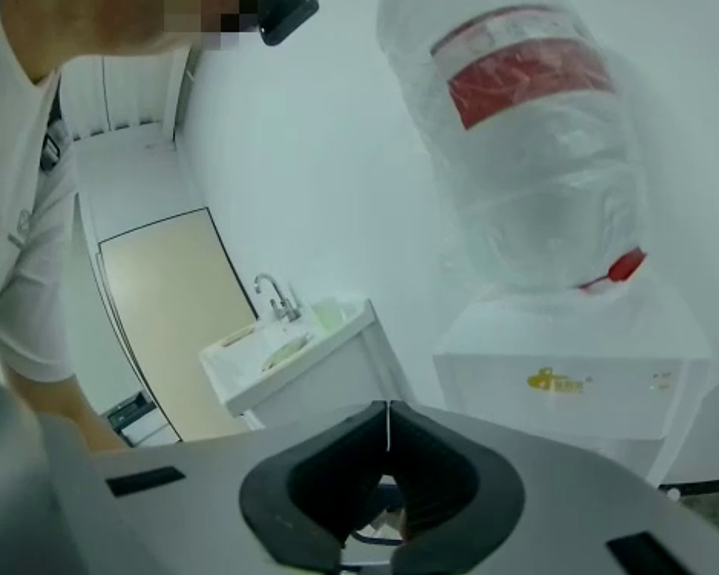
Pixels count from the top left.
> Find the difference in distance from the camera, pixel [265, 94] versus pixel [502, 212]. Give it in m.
around 0.535 m
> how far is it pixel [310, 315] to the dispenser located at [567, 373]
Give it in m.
around 0.977 m
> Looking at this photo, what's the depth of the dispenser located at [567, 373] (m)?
around 0.155 m
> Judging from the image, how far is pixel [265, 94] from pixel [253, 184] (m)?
around 0.405 m
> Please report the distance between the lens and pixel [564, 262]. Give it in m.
around 0.180 m
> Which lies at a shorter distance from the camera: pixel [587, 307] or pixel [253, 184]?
pixel [587, 307]
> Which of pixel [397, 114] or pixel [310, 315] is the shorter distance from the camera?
pixel [397, 114]
